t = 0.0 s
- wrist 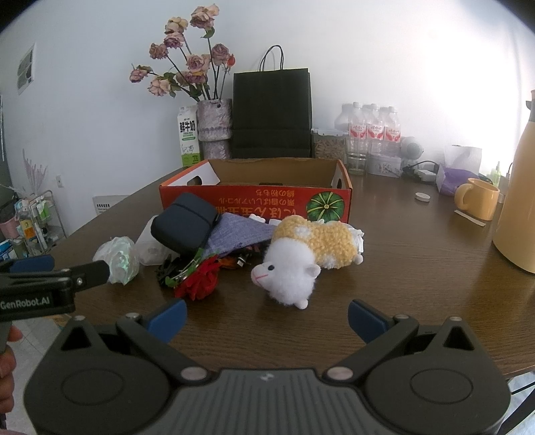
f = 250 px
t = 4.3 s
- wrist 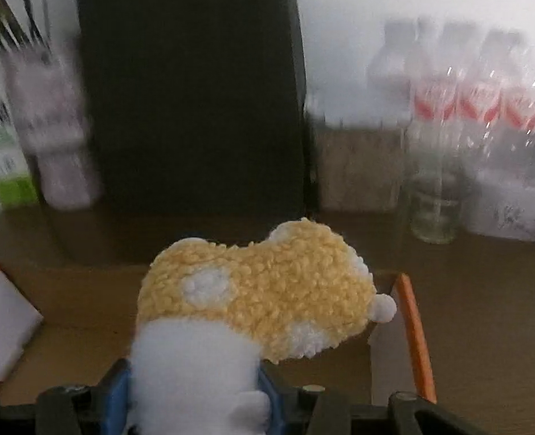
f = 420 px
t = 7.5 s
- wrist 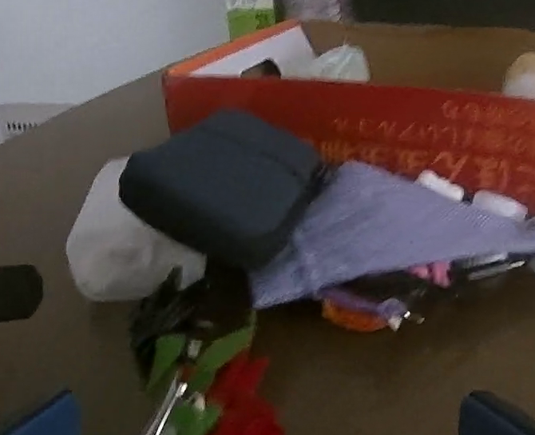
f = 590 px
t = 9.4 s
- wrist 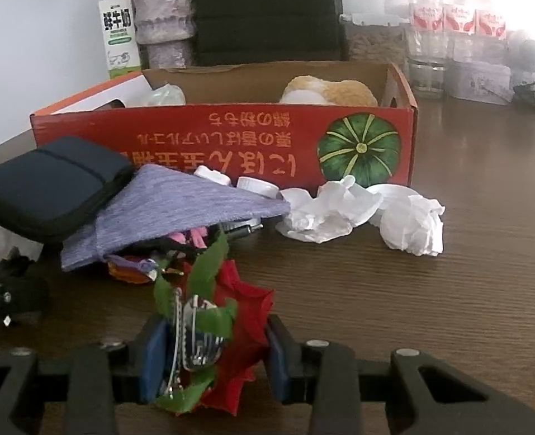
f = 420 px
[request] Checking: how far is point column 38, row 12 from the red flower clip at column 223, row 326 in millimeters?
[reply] Looks like 1115mm.
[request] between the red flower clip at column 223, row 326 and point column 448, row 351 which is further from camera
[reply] Point column 448, row 351, it's more distant.
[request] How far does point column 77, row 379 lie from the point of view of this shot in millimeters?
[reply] Roughly 71mm.
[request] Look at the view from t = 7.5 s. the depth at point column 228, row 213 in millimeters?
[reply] Around 231mm.
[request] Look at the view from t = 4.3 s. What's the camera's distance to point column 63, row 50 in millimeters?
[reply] It's roughly 461mm from the lens.
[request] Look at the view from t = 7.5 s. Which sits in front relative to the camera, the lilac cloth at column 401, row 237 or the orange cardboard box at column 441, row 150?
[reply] Looks like the lilac cloth.
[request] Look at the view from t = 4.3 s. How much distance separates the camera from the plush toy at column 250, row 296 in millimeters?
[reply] 143mm or so.
